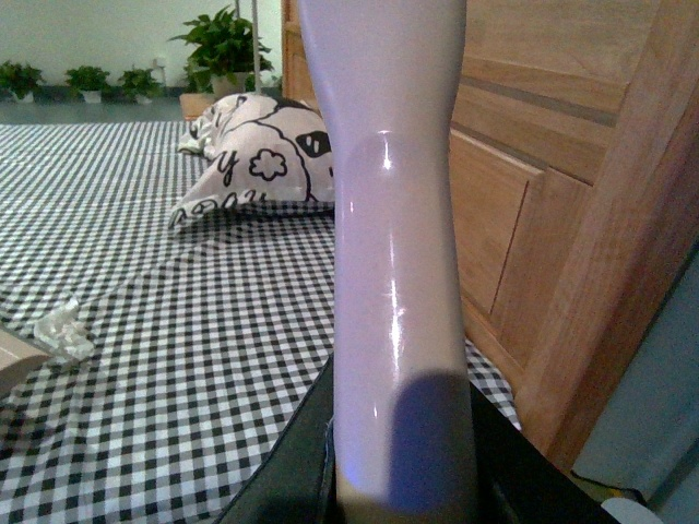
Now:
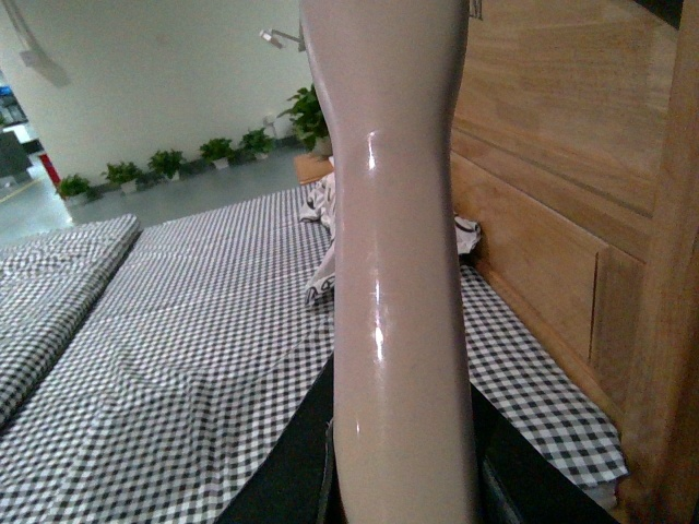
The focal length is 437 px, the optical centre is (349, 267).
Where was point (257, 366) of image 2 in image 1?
[88, 289]
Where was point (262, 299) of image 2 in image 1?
[112, 220]
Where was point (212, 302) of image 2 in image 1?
[40, 215]
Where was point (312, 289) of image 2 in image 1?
[180, 211]
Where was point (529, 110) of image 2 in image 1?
[474, 21]
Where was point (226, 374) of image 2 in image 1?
[40, 296]
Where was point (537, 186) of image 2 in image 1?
[467, 113]
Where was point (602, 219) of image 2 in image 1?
[542, 139]
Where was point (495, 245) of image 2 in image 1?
hidden
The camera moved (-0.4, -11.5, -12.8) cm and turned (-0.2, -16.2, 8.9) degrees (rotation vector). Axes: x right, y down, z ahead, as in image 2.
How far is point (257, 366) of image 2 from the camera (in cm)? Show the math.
Same point in image 1: (88, 289)
Lens distortion: small
Without the rotation = (88, 289) rotated by (0.2, 16.2, -8.9) degrees = (240, 312)
Shift in y = 312 − 366 = -54 px
Pixels from centre = 312 − 267 = 45 px
Depth = (focal length × move down − pixels from centre × move ahead) ÷ shift = (437 × (-11.5) − 45 × (-12.8)) ÷ (-54) = (-5025.5 − (-576)) ÷ (-54) = -4449.5 ÷ (-54) = 82.4 cm
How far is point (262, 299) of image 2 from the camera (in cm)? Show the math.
Same point in image 1: (112, 220)
Lens distortion: small
Without the rotation = (112, 220) rotated by (0.2, 16.2, -8.9) degrees = (250, 248)
Shift in y = 248 − 299 = -51 px
Pixels from centre = 248 − 267 = -19 px
Depth = (focal length × move down − pixels from centre × move ahead) ÷ shift = (437 × (-11.5) − (-19) × (-12.8)) ÷ (-51) = (-5025.5 − 243.2) ÷ (-51) = -5268.7 ÷ (-51) = 103.3 cm
